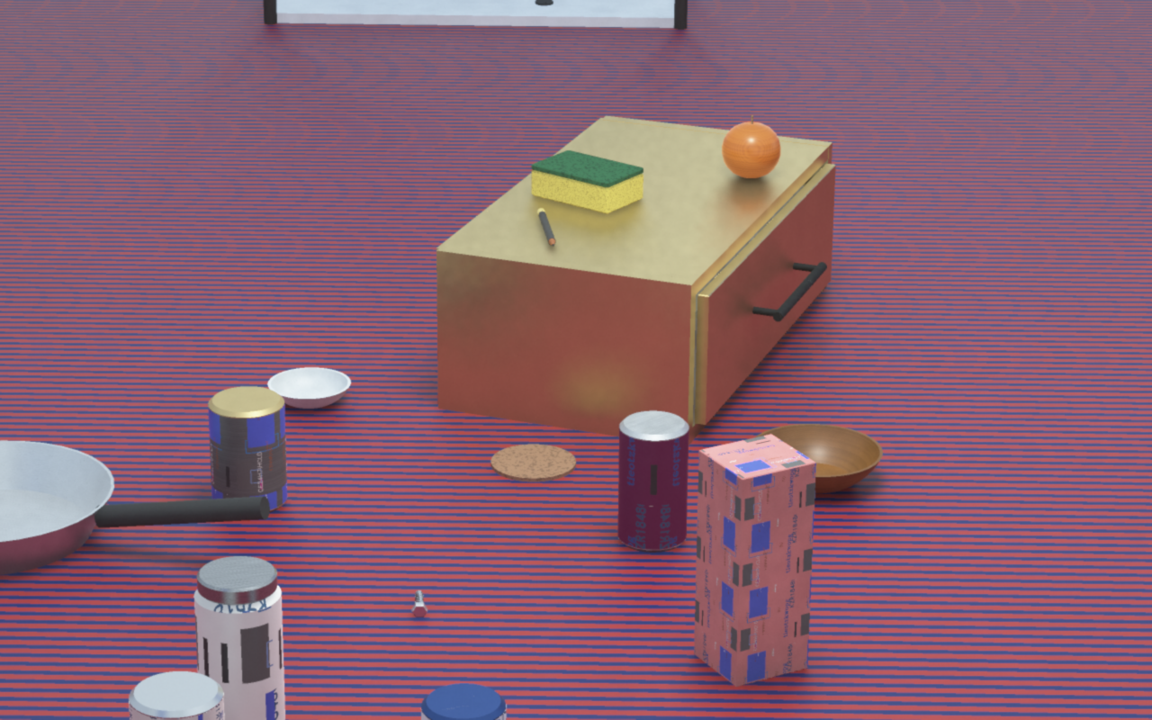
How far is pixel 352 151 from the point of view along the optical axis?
4.009 m

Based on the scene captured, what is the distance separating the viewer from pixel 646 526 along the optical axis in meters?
2.845

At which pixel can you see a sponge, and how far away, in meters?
[587, 181], 3.232 meters

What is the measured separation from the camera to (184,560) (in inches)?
111.61

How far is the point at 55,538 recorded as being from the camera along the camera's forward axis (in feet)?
9.180

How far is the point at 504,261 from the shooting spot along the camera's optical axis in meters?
3.094

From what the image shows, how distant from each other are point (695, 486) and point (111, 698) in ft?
2.264

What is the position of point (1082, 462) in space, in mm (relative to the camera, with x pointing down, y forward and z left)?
(104, 3066, -518)

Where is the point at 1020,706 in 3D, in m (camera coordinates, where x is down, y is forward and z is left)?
(0.298, 2.579, -0.382)

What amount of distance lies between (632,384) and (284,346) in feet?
1.522

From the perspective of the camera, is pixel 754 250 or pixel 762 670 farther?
pixel 754 250

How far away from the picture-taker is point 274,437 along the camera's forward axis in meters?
2.907

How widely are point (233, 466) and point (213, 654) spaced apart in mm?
453

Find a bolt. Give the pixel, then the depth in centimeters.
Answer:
(419, 605), 272.3 centimeters

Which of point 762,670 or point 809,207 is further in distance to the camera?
point 809,207

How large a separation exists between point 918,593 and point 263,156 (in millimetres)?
1494

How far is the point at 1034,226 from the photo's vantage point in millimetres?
3747

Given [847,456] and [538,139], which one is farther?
[538,139]

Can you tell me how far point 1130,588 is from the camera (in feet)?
9.169
